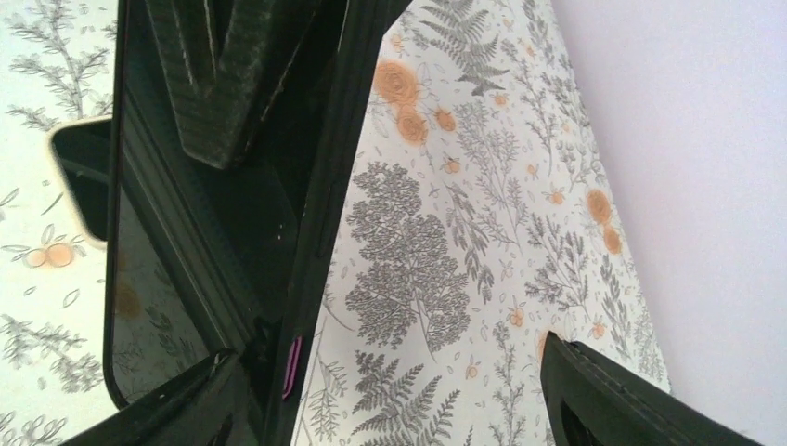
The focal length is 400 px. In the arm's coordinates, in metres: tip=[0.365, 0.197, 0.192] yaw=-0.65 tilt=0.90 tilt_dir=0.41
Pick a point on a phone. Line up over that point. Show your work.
Phone: pixel (244, 81)
Where the gripper would land: (254, 358)
Gap right in the image ≈ -0.046 m
Gap up in the image ≈ 0.053 m
Image right, in the arm's axes = (cos(yaw), sin(yaw)) = (cos(-0.65), sin(-0.65)) = (0.796, -0.605)
Image up, in the arm's axes = (-sin(yaw), cos(yaw)) = (0.605, 0.796)
Move = gap right * image right + gap up * image up = -0.046 * (0.796, -0.605) + 0.053 * (0.605, 0.796) = (-0.005, 0.070) m
Target = tip + move = (0.365, 0.197) + (-0.005, 0.070) = (0.360, 0.267) m
Length of the move = sqrt((-0.005)^2 + 0.070^2) = 0.070 m
Lined up before the move (within 0.02 m)? 0.070 >= 0.02, so no
